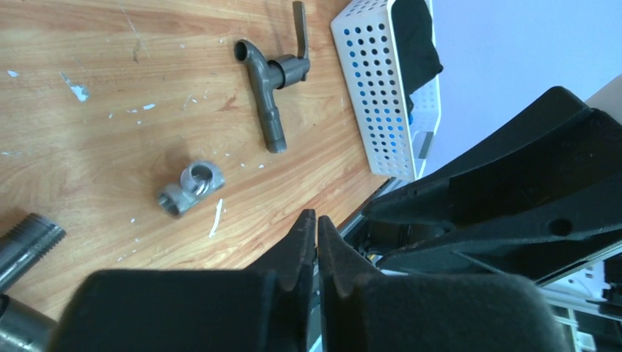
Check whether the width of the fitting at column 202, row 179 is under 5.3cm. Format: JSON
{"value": true}
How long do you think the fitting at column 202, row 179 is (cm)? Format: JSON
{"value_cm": 4.7}
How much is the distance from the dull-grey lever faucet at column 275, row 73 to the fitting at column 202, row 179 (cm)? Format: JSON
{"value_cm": 12.7}
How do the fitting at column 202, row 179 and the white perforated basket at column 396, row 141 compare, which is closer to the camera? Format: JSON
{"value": "fitting"}
